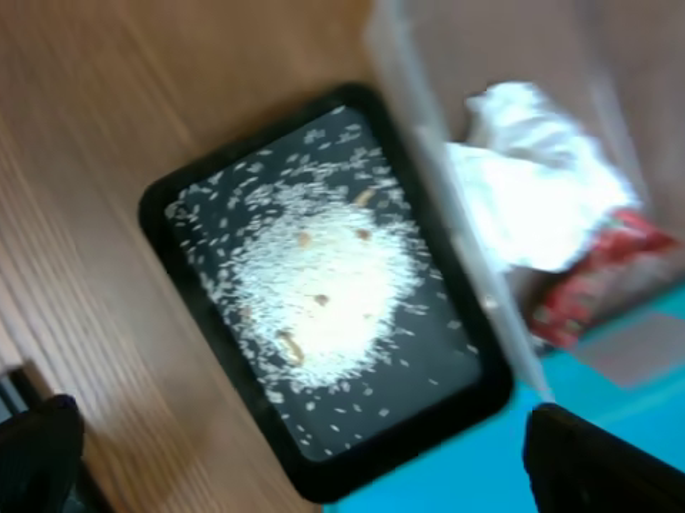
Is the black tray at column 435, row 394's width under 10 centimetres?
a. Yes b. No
b.

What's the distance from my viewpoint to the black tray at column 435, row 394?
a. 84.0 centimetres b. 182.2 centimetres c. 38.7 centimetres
c.

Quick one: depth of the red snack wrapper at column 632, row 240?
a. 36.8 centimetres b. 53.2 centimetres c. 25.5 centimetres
a.

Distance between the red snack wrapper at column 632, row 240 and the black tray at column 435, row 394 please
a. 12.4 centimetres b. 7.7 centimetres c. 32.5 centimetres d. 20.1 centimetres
d.

